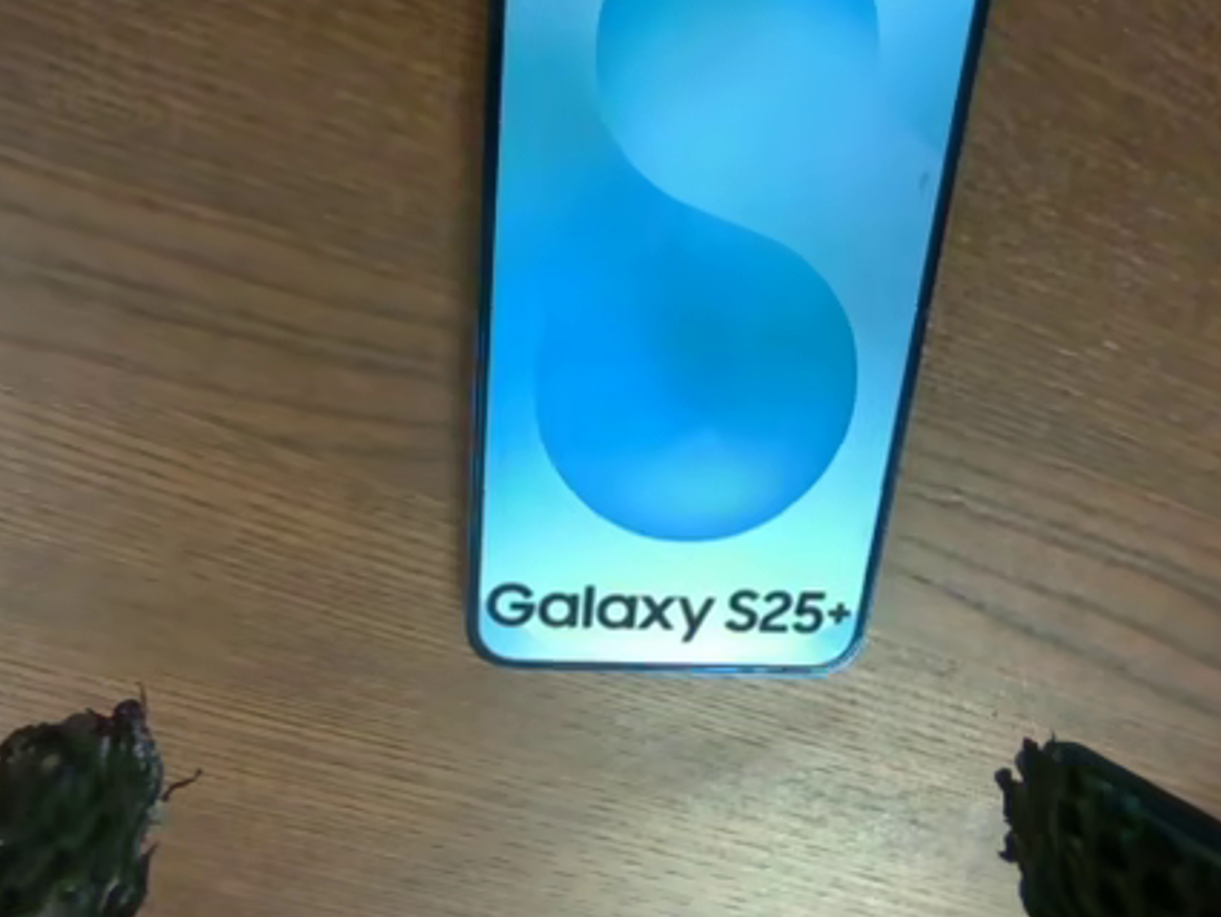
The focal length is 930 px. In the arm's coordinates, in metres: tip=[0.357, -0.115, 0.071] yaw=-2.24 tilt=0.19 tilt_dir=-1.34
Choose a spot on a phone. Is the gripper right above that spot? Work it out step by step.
Phone: at (729, 73)
Spot straight below the gripper: (546, 522)
Offset right in the image ≈ 0.029 m
Offset up in the image ≈ 0.076 m
Image right, in the arm's axes = (cos(yaw), sin(yaw)) = (cos(-2.24), sin(-2.24)) = (-0.620, -0.784)
Image up, in the arm's axes = (-sin(yaw), cos(yaw)) = (0.784, -0.620)
Move = offset right · image right + offset up · image up = 0.029 · (-0.620, -0.784) + 0.076 · (0.784, -0.620) = (0.042, -0.070) m
New position = tip + move = (0.357, -0.115) + (0.042, -0.070) = (0.399, -0.185) m
Distance to move = √(0.042² + (-0.070)²) = 0.082 m
Lined up (within 0.02 m)? 0.082 ≥ 0.02, so no
